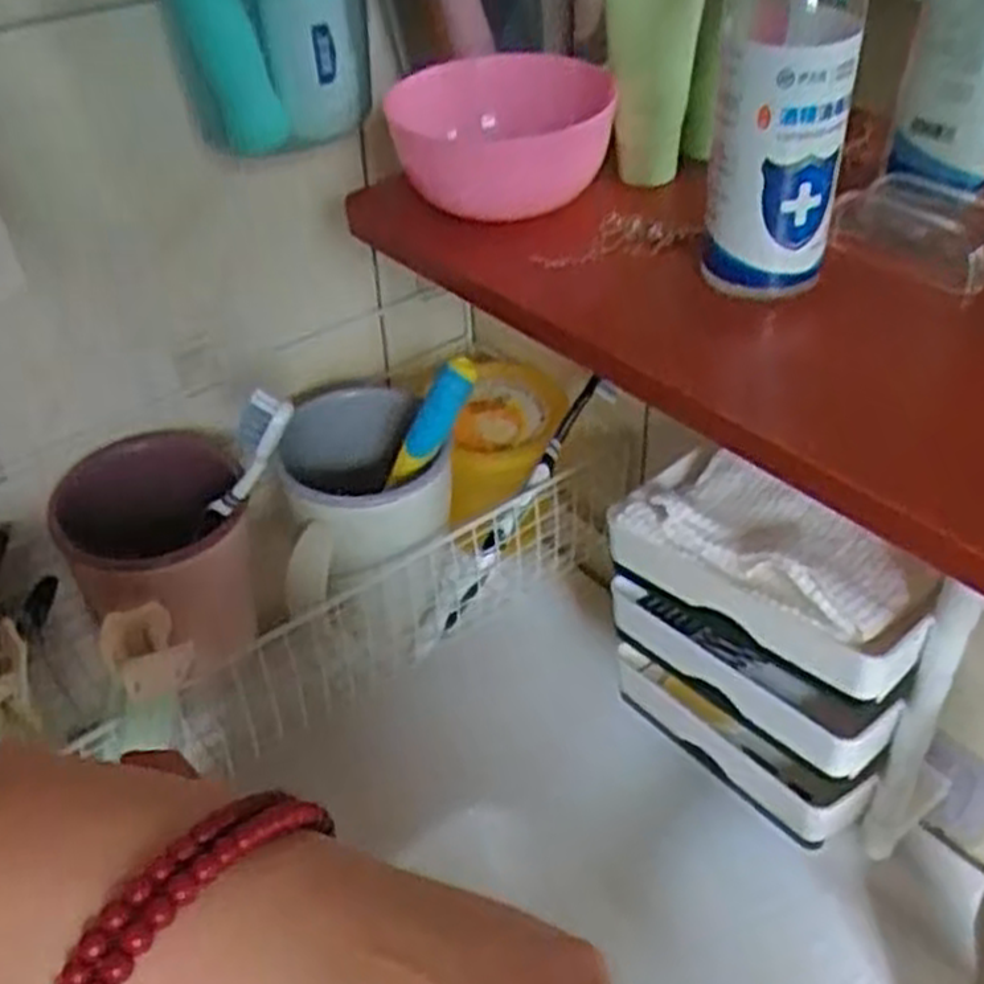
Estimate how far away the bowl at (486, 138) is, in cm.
37.5
